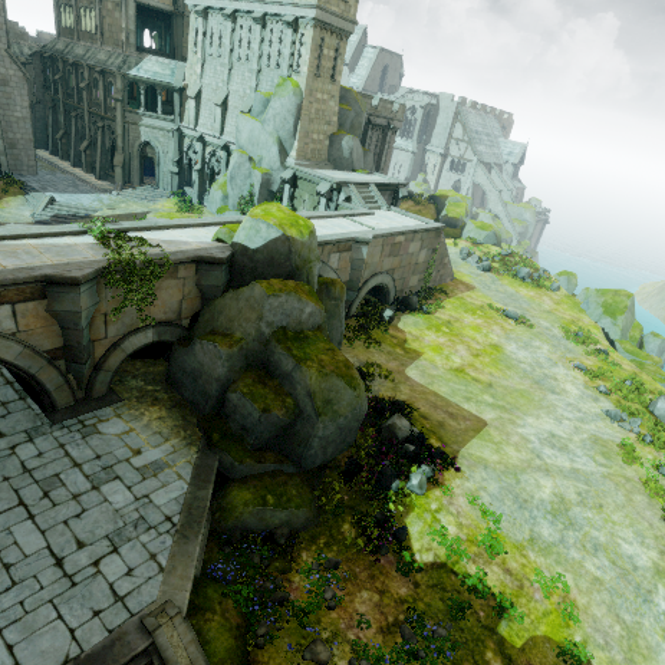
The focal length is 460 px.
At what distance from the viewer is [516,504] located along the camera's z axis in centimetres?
1567

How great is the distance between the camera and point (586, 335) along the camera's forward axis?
30.8 meters

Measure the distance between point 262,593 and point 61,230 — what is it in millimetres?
13742

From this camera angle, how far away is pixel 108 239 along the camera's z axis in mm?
16338

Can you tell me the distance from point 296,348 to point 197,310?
502 centimetres

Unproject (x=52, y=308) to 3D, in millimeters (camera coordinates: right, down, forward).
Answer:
(-8287, -696, 13770)

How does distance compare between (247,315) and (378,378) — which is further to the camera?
(378,378)

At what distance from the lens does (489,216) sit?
66.9 metres

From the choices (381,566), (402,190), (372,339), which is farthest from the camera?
(402,190)

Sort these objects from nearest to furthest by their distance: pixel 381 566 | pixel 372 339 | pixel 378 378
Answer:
pixel 381 566 < pixel 378 378 < pixel 372 339

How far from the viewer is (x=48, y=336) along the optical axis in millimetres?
14116

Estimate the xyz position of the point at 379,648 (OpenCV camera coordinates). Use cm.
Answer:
(121, 809, 1141)

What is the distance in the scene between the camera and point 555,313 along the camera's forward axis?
112 ft

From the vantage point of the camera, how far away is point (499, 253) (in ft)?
140

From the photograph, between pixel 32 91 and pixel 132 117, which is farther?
pixel 32 91

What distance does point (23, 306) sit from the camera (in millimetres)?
13246

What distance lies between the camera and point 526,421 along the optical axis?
2012 centimetres

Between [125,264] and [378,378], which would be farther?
[378,378]

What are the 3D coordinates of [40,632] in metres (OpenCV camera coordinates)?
(-6.12, 6.32, 9.50)

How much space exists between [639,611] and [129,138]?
45.5 m

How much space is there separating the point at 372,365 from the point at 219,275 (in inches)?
330

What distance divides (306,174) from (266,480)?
2318 centimetres

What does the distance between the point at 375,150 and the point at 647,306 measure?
165ft
